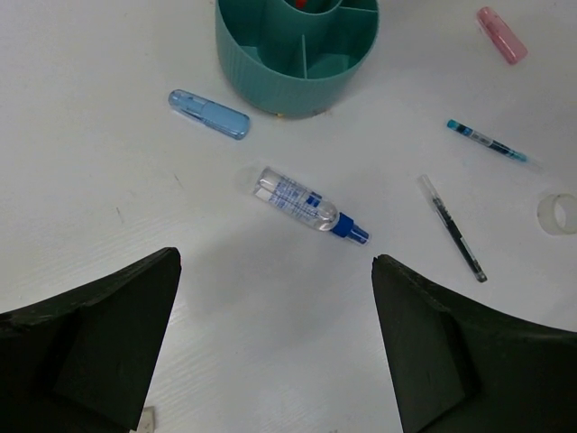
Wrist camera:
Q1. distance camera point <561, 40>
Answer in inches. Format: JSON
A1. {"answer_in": 19.4}

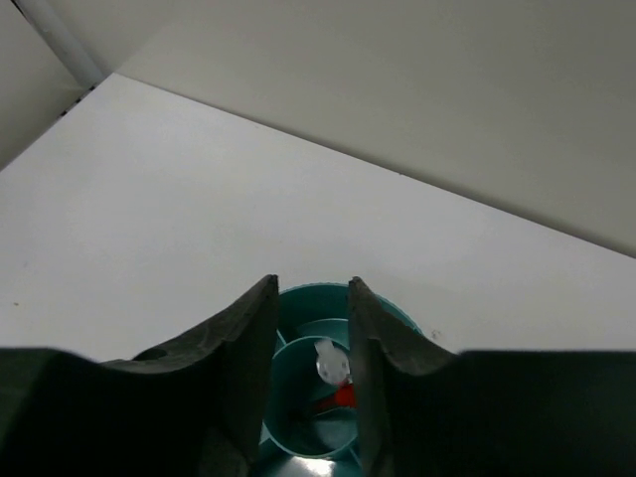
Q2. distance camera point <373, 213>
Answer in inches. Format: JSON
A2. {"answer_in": 15.8}

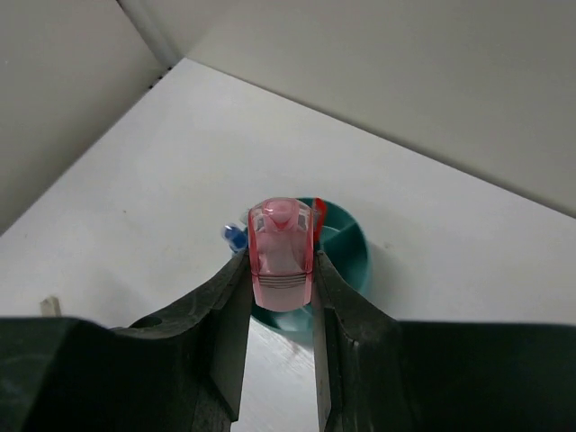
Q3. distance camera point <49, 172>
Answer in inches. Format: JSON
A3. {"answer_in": 27.0}

